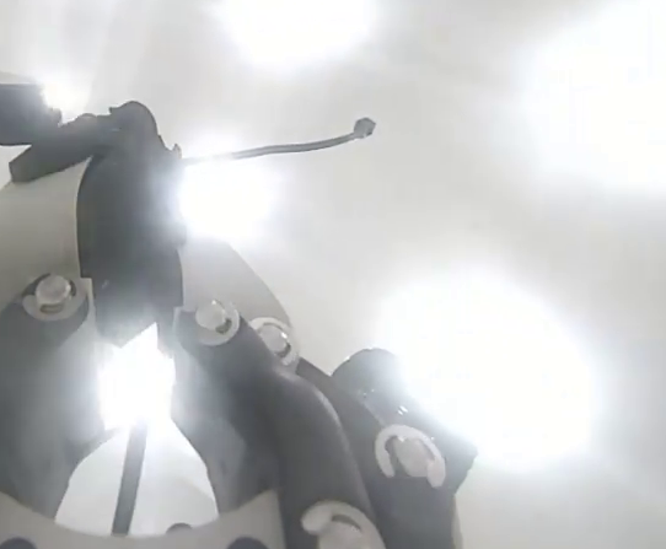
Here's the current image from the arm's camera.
(1) What depth does the camera see the spot at pixel <250, 183> at?
Solution: 4.63 m.
(2) What depth does the camera see the spot at pixel <423, 119> at?
Solution: 4.33 m.
(3) What depth does the camera see the spot at pixel <430, 108> at?
Solution: 4.30 m.
(4) What depth does the camera see the spot at pixel <525, 100> at?
Solution: 4.25 m.
(5) What depth does the camera see the spot at pixel <665, 493> at?
Solution: 5.03 m.
